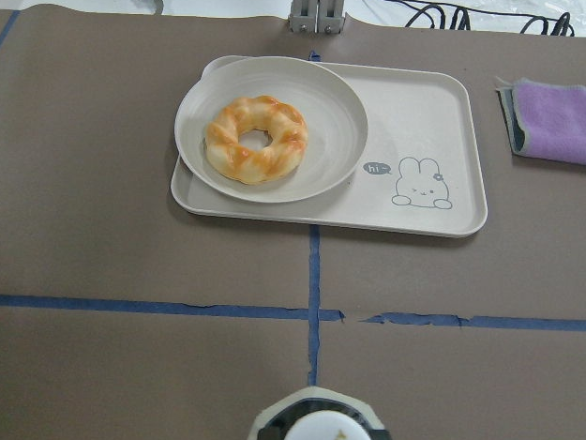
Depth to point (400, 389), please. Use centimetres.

34.6

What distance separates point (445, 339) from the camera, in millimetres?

368

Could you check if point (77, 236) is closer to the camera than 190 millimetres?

No.

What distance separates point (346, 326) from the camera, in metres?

0.370

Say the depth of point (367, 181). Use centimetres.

44.7

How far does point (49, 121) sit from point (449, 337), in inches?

18.2

